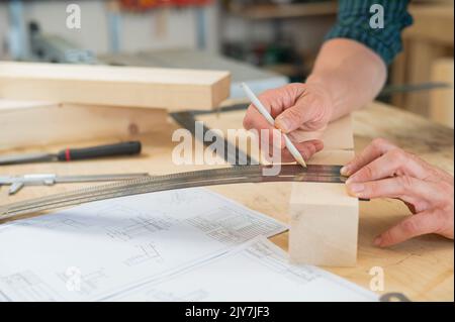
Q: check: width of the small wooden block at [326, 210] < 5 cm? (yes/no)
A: no
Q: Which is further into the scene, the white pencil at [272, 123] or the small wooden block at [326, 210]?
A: the white pencil
